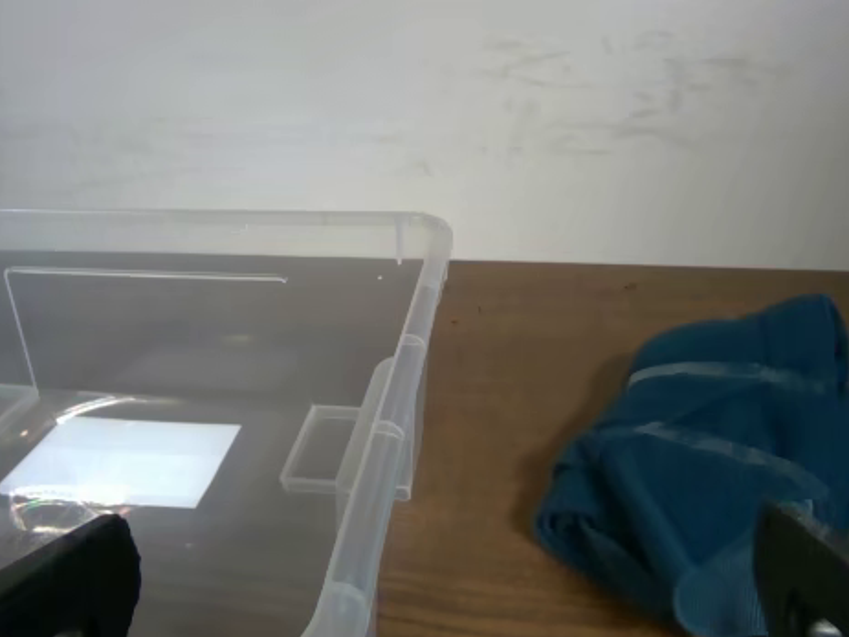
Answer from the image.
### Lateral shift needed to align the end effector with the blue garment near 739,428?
158 millimetres right

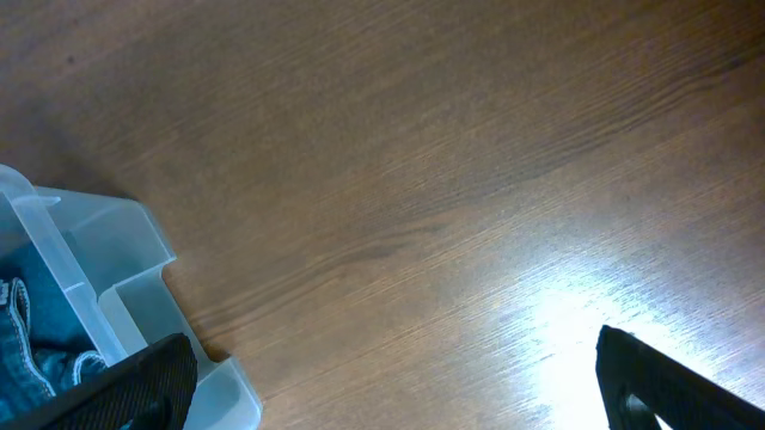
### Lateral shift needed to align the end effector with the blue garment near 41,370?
311 millimetres left

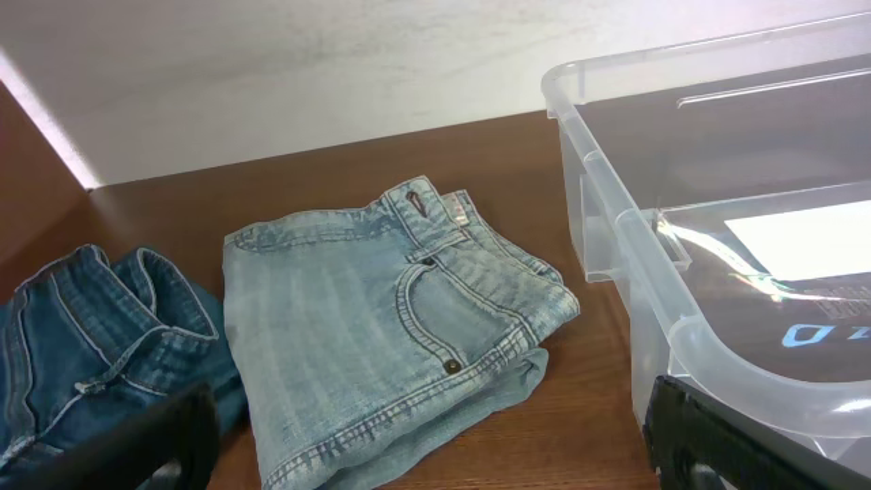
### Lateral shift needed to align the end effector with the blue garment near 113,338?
218 millimetres left

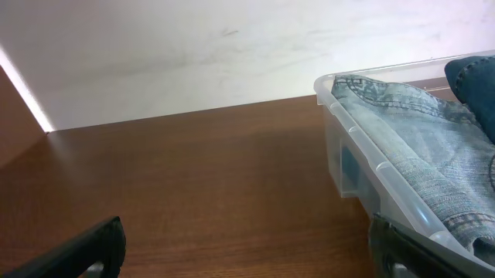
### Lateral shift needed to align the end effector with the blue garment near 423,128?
176 millimetres right

